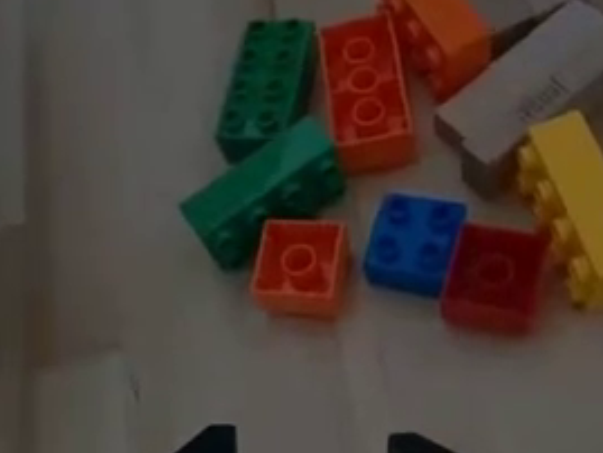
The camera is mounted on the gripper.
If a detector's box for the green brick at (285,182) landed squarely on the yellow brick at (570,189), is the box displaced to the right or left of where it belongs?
right
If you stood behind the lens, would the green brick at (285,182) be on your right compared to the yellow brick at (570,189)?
no
